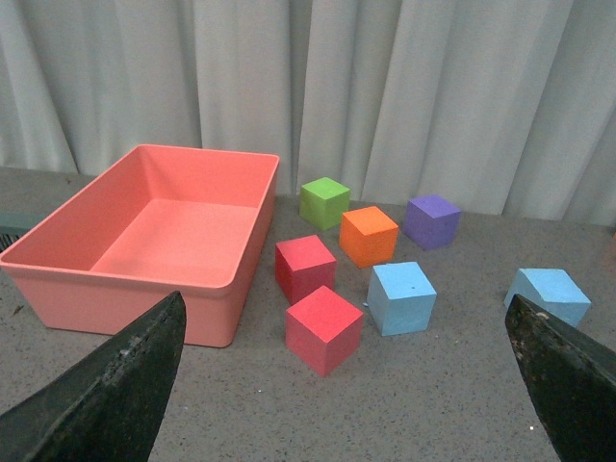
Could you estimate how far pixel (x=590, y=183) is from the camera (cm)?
Approximately 68.1 cm.
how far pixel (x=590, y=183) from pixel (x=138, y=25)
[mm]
I'd say 812 mm.
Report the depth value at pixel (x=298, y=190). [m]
Depth: 0.733 m.
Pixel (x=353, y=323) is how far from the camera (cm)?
39.7 cm, roughly.
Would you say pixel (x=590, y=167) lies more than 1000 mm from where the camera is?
Nope
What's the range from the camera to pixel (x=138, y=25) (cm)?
About 59.7 cm from the camera.
